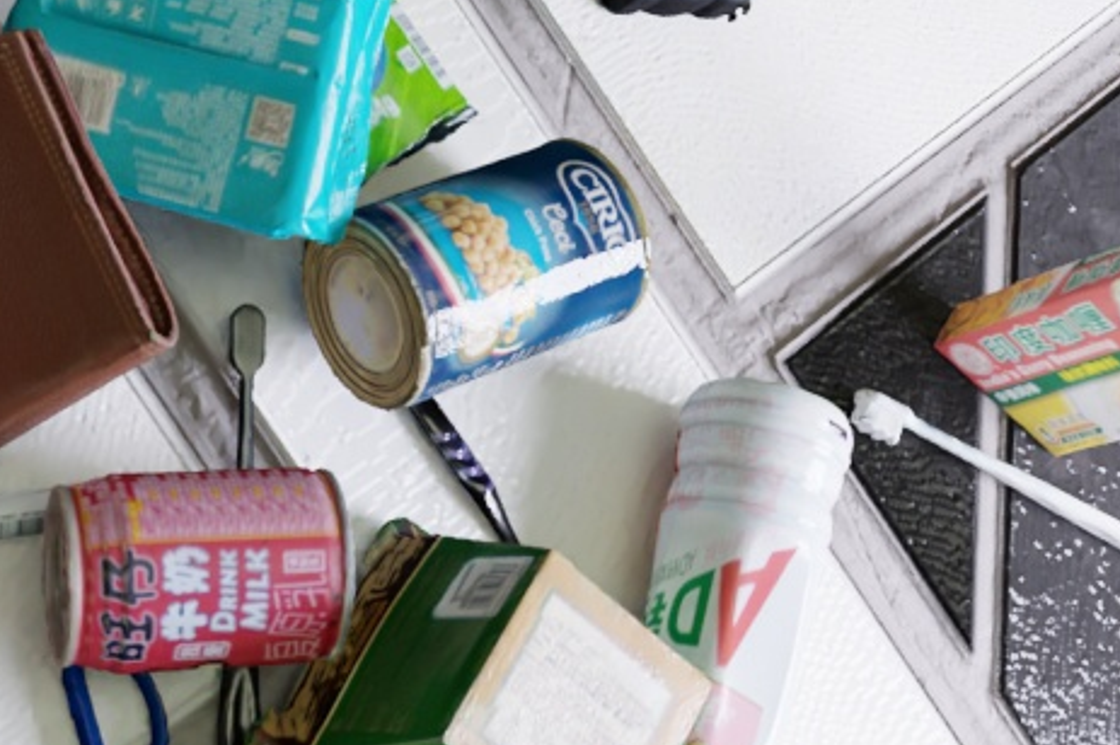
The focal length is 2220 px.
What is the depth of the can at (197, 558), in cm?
73.9
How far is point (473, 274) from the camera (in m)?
0.781
